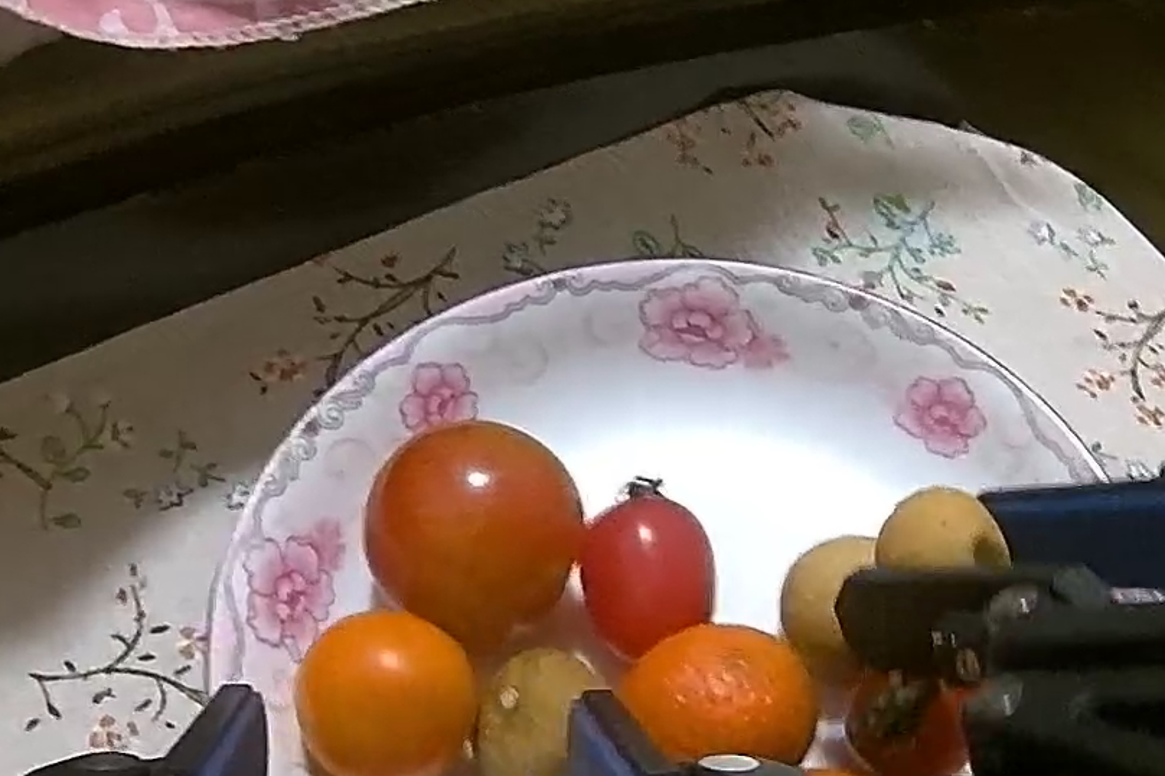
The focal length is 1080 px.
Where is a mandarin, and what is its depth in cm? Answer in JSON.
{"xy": [720, 695], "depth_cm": 16.9}
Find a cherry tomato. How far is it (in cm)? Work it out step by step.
Location: (645, 574)
Edge pixels: (582, 596), (706, 534)
Span in pixels = sqrt((706 - 582)^2 + (596 - 534)^2) = 139 px
Physical span ≈ 2.7 cm
Depth = focal length * physical span / span in pixels = 1080 * 2.7 / 139 = 21.0 cm
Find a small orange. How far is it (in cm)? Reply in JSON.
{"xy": [387, 700], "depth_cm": 17.0}
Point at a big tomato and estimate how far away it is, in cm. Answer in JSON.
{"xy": [473, 531], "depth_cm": 19.2}
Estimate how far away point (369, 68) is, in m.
0.259
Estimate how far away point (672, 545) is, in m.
0.200
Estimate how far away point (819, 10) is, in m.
0.282
